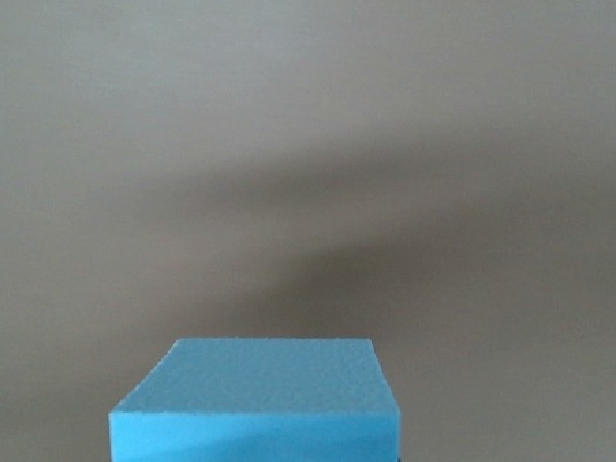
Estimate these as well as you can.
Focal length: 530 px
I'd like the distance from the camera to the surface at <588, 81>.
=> ~31.9 centimeters
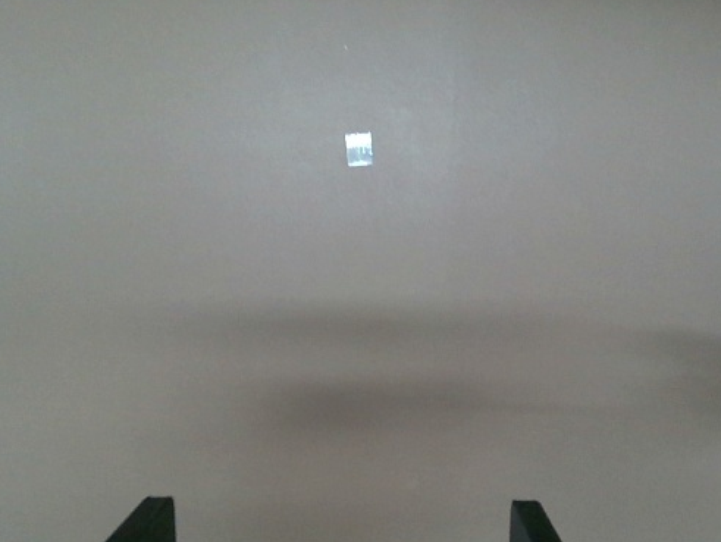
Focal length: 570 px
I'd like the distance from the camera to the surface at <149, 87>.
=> ~54.7 centimeters
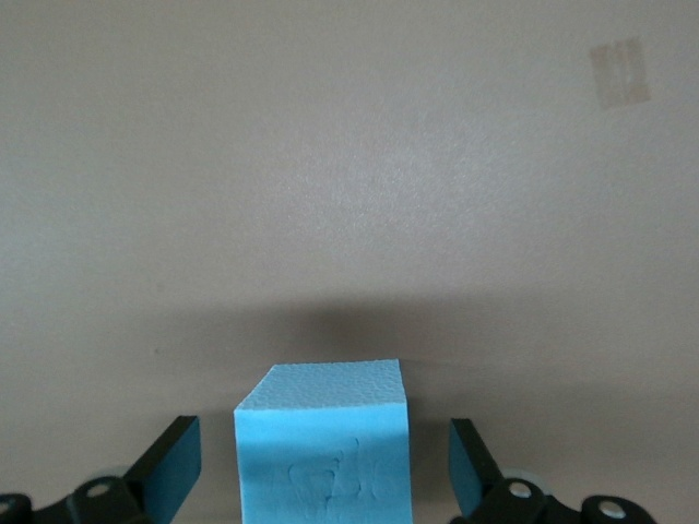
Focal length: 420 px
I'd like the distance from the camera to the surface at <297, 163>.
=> ~18.9 centimeters
